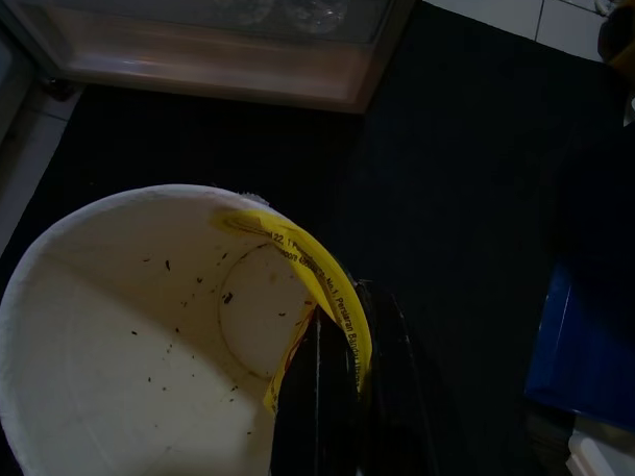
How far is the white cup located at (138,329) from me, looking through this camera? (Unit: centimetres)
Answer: 13.1
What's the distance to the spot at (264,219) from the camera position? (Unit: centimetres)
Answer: 7.7
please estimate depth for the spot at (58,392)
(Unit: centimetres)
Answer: 9.9
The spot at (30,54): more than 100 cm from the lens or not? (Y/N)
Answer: N
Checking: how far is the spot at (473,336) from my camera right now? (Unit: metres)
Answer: 0.705
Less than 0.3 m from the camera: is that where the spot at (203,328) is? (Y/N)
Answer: Y
